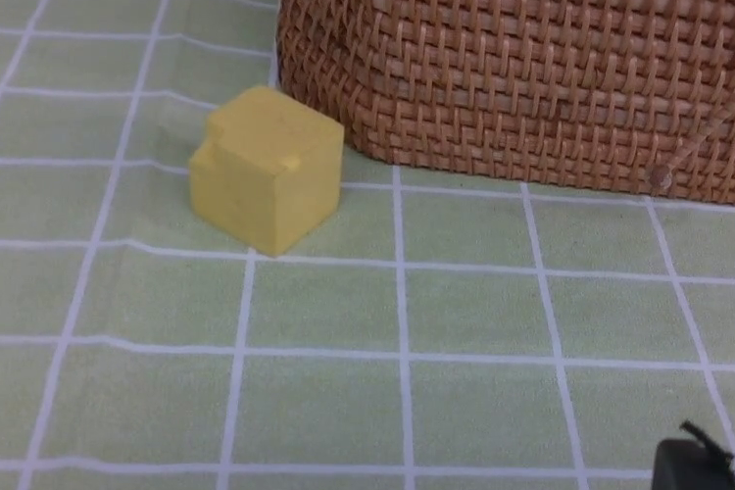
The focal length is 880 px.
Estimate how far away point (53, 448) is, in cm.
22.5
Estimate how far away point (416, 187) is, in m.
0.321
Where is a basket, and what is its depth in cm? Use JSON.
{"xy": [703, 58], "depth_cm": 29.3}
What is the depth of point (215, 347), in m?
0.256
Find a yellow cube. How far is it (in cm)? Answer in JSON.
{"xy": [263, 166], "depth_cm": 26.3}
